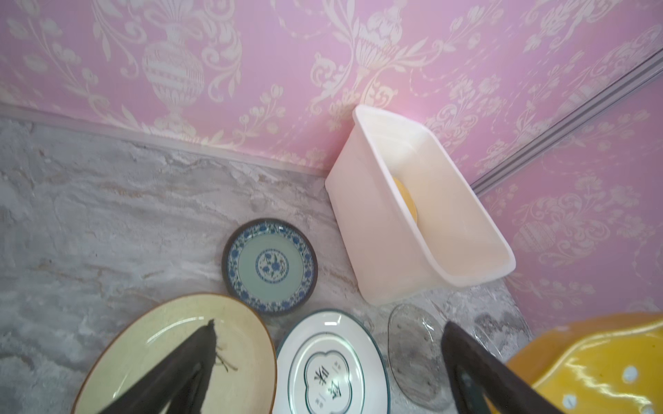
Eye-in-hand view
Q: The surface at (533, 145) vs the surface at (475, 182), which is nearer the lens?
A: Should be the surface at (533, 145).
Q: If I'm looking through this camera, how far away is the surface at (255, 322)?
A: 11.8 inches from the camera.
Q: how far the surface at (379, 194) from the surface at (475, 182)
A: roughly 23.9 inches
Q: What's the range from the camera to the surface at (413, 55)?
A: I'd estimate 16.0 inches.
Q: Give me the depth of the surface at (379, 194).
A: 14.5 inches or so.
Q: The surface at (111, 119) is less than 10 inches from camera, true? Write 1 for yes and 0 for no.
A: 0
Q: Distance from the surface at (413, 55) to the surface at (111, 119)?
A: That's roughly 20.7 inches.
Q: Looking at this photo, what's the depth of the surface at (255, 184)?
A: 17.7 inches.
